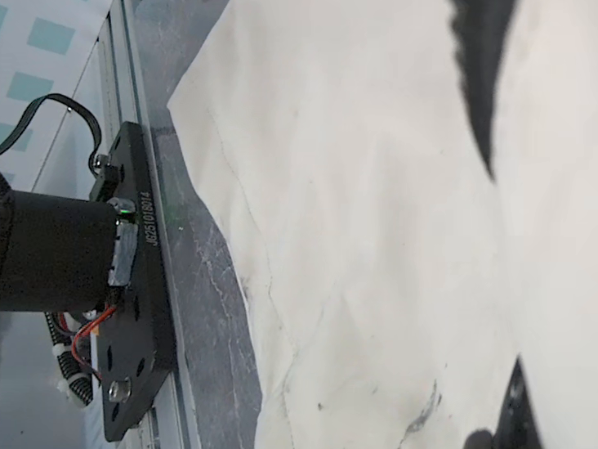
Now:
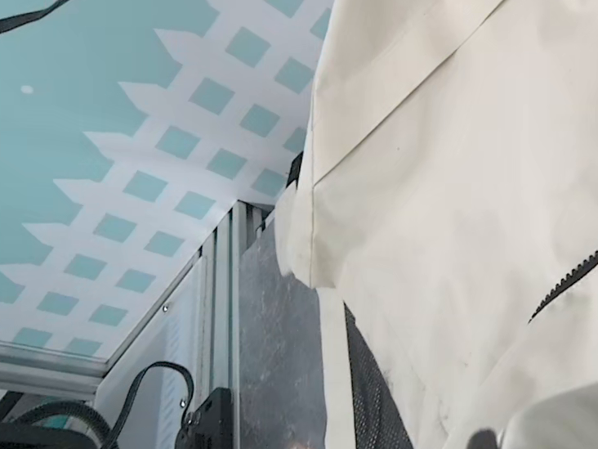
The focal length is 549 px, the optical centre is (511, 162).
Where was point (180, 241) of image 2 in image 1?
[70, 32]
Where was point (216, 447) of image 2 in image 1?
[130, 172]
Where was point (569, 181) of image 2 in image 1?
out of view
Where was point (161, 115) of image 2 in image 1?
out of view
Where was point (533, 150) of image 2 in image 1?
out of view
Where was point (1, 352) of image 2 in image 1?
out of view
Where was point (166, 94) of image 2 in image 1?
out of view
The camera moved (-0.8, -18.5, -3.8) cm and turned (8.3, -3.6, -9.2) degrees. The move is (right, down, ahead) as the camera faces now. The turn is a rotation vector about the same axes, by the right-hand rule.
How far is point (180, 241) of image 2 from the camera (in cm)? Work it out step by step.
Match in image 1: (70, 32)
Lens distortion: small, but non-square pixels can throw off triangulation
Depth by eye ≈ 61.1 cm
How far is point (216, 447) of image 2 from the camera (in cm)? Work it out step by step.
Match in image 1: (130, 172)
Lens distortion: small, but non-square pixels can throw off triangulation
Depth by eye ≈ 41.9 cm
